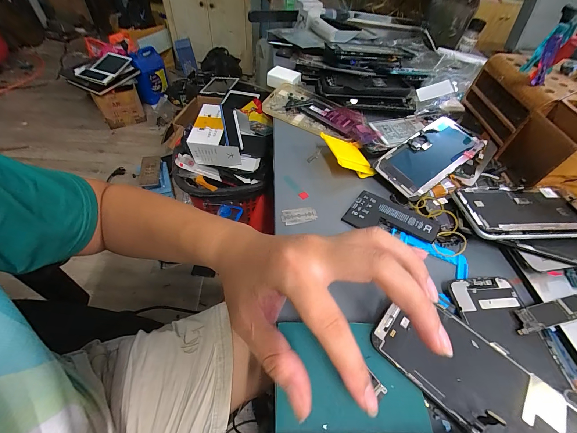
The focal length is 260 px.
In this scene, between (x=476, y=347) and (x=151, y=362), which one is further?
(x=151, y=362)

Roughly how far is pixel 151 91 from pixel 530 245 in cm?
195.7

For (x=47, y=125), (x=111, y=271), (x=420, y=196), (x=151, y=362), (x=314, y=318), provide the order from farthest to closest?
(x=47, y=125) → (x=111, y=271) → (x=151, y=362) → (x=420, y=196) → (x=314, y=318)

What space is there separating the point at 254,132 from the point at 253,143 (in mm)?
54

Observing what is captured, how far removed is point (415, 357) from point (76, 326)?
58.0 cm

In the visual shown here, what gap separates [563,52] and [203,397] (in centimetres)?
63.0

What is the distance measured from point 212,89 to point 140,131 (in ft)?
1.58

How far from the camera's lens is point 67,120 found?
1557 millimetres

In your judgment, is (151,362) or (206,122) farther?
(206,122)

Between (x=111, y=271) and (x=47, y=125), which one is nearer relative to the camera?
(x=111, y=271)

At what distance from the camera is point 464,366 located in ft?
0.67

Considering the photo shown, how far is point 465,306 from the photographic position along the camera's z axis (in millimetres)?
243

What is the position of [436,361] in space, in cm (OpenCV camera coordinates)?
(11.5, 11.3, 20.4)

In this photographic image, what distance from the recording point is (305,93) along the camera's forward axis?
0.45 meters

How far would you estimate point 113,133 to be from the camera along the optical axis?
145.0 centimetres

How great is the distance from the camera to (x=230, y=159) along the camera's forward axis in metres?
0.80

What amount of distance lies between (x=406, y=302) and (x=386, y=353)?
78mm

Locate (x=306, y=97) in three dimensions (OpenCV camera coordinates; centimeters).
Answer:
(3.1, -20.1, 44.4)

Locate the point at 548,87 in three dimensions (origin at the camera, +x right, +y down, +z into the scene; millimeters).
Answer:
(329, -163, 331)

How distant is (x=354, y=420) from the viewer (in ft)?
0.59

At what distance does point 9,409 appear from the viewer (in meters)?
0.21

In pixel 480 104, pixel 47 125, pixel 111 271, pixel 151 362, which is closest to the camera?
pixel 151 362

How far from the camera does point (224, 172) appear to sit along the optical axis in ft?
2.69
